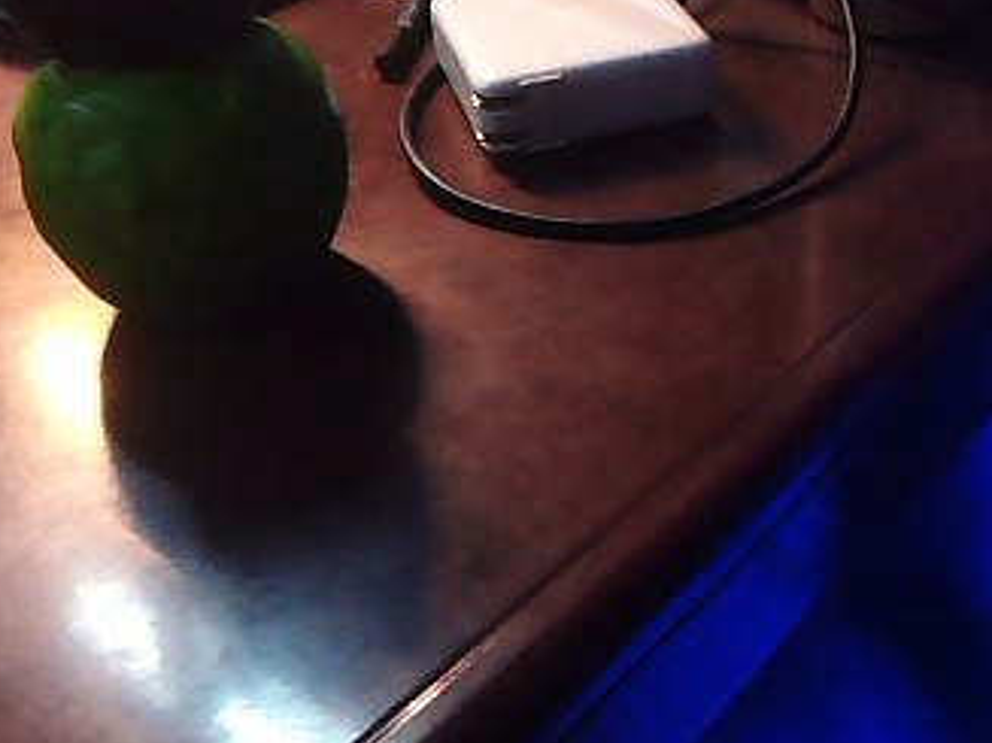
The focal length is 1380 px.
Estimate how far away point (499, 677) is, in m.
0.260
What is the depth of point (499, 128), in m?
0.431
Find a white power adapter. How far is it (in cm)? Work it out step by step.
Location: (577, 53)
Endpoints: (451, 79), (700, 24)
Size in the image = sqrt((700 - 451)**2 + (79 - 24)**2) = 255 px
True size ~ 8.3 cm
Distance = focal length * true size / size in the image = 1380 * 8.3 / 255 = 44.9 cm
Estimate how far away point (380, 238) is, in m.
0.399
